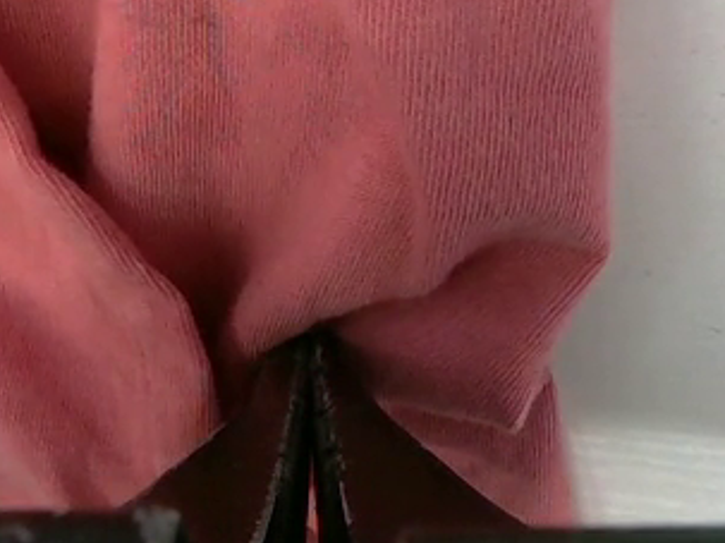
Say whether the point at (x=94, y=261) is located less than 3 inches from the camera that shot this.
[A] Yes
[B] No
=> [B]
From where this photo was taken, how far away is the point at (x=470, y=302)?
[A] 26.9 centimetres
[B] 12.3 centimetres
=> [B]
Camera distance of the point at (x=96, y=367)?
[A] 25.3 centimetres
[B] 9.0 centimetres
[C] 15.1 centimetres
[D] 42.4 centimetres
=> [C]
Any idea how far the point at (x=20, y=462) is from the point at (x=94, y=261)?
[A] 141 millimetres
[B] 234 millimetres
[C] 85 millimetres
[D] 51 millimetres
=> [D]
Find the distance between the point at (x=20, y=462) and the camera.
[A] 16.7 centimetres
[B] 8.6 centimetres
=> [A]
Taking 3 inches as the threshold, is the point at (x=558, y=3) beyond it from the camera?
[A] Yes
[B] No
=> [A]
